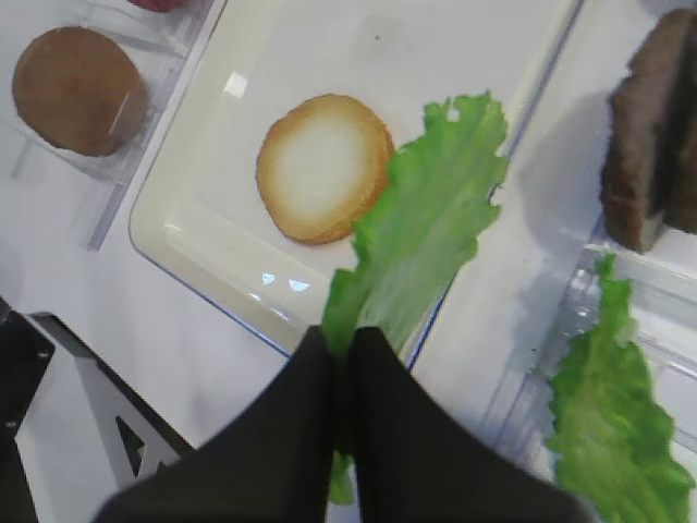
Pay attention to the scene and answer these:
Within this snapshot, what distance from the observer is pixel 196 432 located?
359mm

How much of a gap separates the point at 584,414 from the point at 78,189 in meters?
0.452

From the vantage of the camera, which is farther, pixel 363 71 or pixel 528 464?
pixel 363 71

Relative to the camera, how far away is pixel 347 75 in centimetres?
35.4

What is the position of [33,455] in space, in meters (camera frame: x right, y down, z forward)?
(-0.286, 0.190, 0.481)

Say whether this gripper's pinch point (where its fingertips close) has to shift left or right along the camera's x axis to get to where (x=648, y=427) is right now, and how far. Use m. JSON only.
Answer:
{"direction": "right", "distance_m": 0.087}

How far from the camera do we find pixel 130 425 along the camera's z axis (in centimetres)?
51.0

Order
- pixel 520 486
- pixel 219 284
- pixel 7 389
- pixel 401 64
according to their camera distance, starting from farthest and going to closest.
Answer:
pixel 7 389 > pixel 219 284 > pixel 401 64 > pixel 520 486

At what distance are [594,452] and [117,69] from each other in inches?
16.12

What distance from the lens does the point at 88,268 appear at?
453 mm

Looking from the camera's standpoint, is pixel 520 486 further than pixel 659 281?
No

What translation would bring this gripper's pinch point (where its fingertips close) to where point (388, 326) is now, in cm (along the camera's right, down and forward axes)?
(1.0, -0.4, 1.3)

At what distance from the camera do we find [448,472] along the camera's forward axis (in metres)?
0.064

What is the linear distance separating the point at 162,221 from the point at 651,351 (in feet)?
1.101

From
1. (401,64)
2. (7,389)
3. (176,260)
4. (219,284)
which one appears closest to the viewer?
(401,64)

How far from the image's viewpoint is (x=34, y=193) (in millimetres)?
518

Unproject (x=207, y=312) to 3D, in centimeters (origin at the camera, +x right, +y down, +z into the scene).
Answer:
(-10.2, 4.8, 37.7)

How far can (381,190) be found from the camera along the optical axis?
12.16 inches

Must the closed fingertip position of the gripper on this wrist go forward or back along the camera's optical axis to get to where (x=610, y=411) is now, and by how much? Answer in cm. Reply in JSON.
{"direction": "forward", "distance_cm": 5.3}

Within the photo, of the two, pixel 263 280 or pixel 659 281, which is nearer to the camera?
pixel 659 281

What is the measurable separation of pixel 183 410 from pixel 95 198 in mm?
213

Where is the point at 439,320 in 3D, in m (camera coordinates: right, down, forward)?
(0.048, 0.042, 0.292)

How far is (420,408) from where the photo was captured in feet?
0.273

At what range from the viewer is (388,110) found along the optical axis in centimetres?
33.3

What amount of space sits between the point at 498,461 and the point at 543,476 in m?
0.212

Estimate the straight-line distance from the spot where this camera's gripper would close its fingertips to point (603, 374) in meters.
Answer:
0.100

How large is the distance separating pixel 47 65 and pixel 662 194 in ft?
1.290
